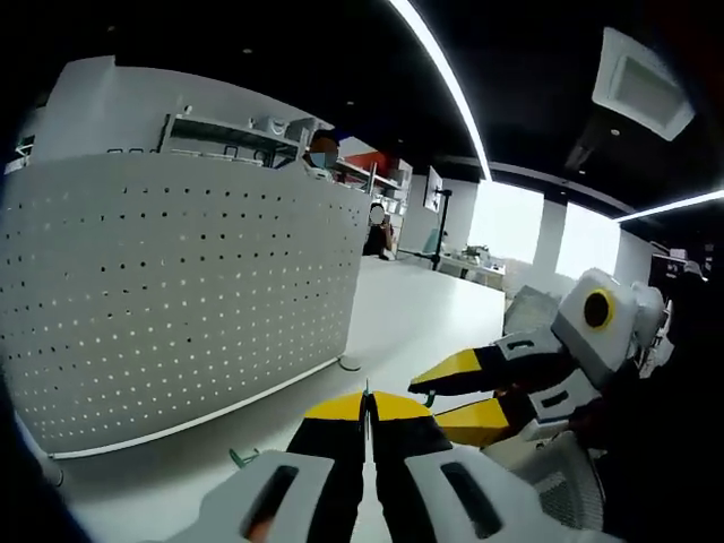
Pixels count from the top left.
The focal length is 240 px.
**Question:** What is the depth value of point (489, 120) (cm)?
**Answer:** 265.7 centimetres

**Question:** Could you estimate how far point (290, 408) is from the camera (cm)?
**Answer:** 35.8 centimetres

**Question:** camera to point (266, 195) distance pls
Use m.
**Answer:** 0.277 metres

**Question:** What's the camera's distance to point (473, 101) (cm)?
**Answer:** 230.6 centimetres

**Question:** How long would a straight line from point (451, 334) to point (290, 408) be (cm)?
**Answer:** 59.9 centimetres

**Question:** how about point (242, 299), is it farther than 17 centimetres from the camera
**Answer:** yes

